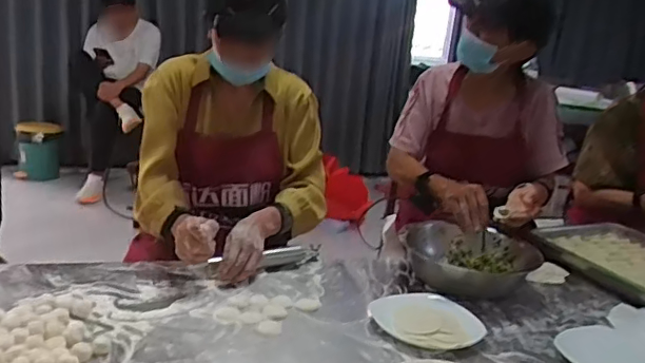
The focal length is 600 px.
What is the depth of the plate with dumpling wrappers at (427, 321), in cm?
105.2
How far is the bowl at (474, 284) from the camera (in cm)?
131.9
